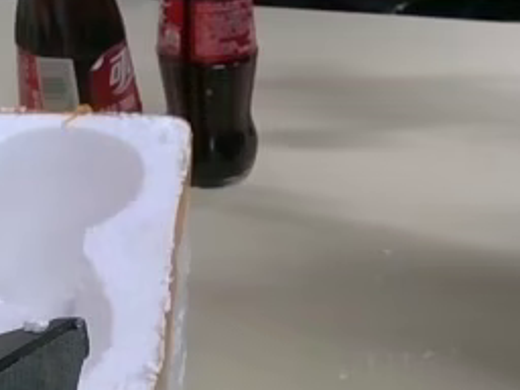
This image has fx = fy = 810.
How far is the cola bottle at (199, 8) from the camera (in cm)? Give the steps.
Physical size ≈ 4.6 cm
Edge pixels: (161, 8), (252, 8)
Size in pixels = 252 - 161 = 91 px
Depth = focal length * physical size / size in pixels = 810 * 4.6 / 91 = 40.9 cm
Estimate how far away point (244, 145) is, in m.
0.451
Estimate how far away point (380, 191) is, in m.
0.459
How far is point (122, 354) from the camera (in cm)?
20.1
